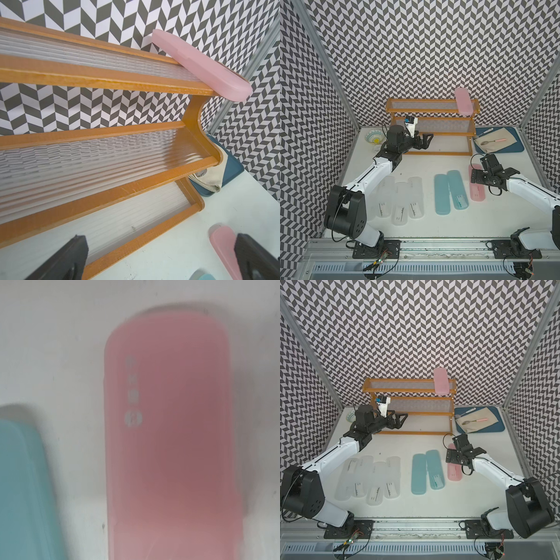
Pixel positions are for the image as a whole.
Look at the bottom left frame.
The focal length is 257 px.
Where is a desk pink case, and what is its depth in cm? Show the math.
Position in the image: (169, 447)
Opposite edges: (106, 482), (235, 477)
Apparent size = √((235 − 106)² + (482 − 477)²) = 129 px
Physical size ≈ 7.8 cm
Distance = focal length × physical size ÷ apparent size = 257 × 7.8 ÷ 129 = 15.5 cm
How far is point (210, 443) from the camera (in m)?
0.151
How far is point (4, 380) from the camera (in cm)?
18.1
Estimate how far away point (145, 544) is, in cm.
15.5
